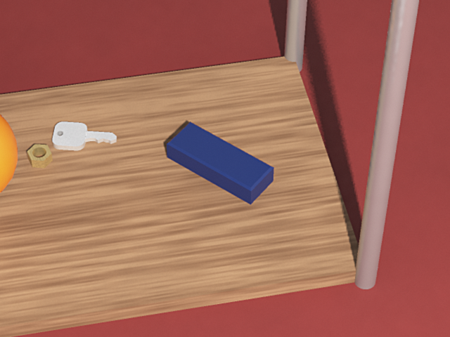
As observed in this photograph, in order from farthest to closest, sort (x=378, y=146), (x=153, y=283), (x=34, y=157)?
1. (x=34, y=157)
2. (x=153, y=283)
3. (x=378, y=146)

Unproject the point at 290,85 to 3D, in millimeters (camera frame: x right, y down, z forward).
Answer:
(41, -52, 862)

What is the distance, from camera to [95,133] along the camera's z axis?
2.717 ft

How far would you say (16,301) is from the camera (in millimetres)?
748

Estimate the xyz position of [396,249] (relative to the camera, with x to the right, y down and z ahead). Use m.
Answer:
(0.099, 0.047, 0.789)

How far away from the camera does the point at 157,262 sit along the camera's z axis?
0.767 meters

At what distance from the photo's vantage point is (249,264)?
2.517ft

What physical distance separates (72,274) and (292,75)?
0.204 meters

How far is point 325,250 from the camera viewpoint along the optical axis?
77.4 centimetres

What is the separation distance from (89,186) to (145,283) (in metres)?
0.079

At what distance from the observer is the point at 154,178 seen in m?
0.809

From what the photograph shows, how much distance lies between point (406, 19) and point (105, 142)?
265mm

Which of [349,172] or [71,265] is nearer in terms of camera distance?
[71,265]

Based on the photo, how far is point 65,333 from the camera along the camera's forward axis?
0.748m

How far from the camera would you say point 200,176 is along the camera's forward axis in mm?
810

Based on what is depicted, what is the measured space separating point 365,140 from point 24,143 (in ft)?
0.686

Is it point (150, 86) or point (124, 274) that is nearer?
point (124, 274)
